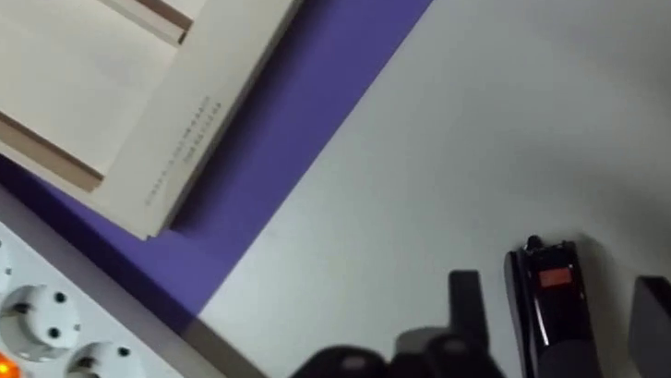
the spot at <67, 286> depth from viewpoint: 35.8 cm
the spot at <302, 219> depth value: 37.4 cm
the spot at <10, 205> depth value: 37.9 cm
range to the spot at <72, 237>: 38.6 cm
